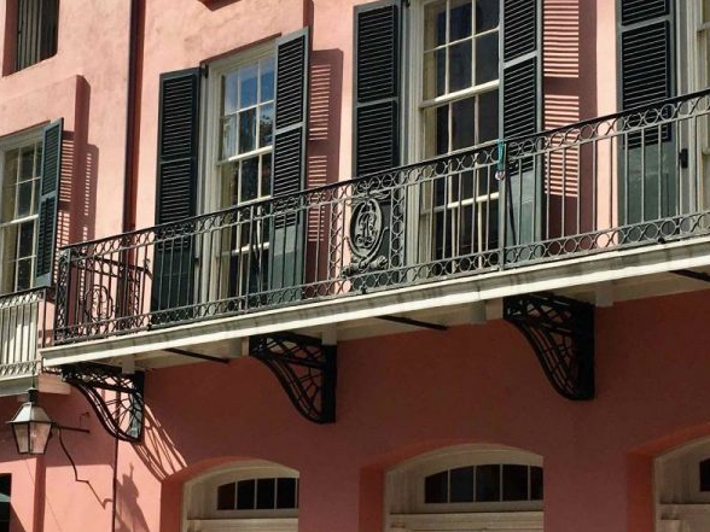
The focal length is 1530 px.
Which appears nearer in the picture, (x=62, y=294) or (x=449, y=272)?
(x=449, y=272)

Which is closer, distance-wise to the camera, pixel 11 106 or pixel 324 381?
pixel 324 381

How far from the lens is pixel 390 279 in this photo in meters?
11.6

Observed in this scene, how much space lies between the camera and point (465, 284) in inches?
413

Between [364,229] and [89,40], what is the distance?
16.8 feet

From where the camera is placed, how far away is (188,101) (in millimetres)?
14453

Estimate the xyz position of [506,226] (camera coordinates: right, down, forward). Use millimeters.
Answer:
(1043, -273, 10721)

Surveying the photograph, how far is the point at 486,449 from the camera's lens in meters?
12.0

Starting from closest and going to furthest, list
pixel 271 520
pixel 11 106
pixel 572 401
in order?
pixel 572 401
pixel 271 520
pixel 11 106

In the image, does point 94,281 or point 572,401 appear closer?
point 572,401

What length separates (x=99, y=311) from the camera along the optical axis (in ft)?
47.2

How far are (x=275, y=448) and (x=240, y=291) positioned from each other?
4.53 ft

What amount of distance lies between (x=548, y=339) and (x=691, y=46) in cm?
225

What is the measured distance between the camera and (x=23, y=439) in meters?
14.2

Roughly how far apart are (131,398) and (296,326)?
3425mm

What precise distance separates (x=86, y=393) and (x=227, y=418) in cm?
168

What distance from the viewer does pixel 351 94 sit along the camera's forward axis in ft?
42.6

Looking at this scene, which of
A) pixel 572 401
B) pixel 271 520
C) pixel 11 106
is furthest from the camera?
pixel 11 106

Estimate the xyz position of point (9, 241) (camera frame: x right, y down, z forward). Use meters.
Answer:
(-3.76, -0.26, 16.52)

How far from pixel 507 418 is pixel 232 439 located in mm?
3028

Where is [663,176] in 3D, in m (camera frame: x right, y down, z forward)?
(2.03, -0.59, 10.33)

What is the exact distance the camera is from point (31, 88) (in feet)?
54.1

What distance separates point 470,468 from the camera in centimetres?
1236
